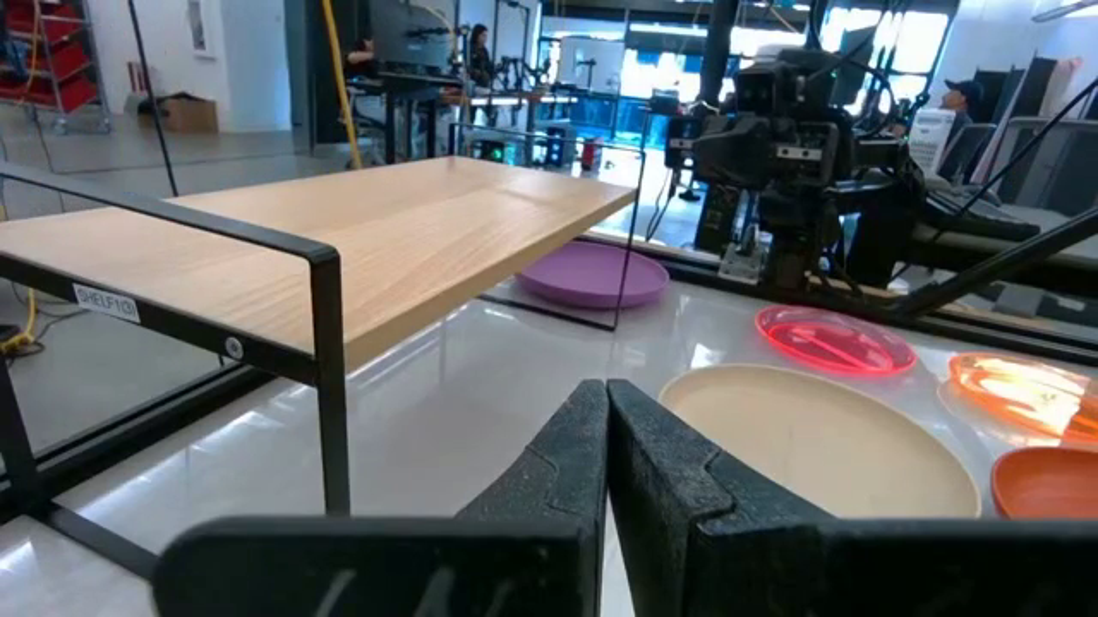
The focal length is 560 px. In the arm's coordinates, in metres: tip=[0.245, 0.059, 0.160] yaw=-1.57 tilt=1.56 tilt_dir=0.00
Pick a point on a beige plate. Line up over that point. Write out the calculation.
Beige plate: at (832, 444)
Spot straight below the gripper: below the picture
Gap right in the picture ≈ 0.222 m
Gap up in the picture ≈ 0.266 m
Picture right, in the arm's axes = (cos(yaw), sin(yaw)) = (cos(-1.57), sin(-1.57)) = (0.001, -1.000)
Picture up, in the arm's axes = (-sin(yaw), cos(yaw)) = (1.000, 0.001)
Move = gap right · picture right + gap up · picture up = 0.222 · (0.001, -1.000) + 0.266 · (1.000, 0.001) = (0.266, -0.222) m
Goal = tip + move = (0.245, 0.059) + (0.266, -0.222) = (0.511, -0.163) m
Length of the move = √(0.266² + (-0.222)²) = 0.346 m
Lined up before moving (within 0.02 m)? 0.346 ≥ 0.02, so no
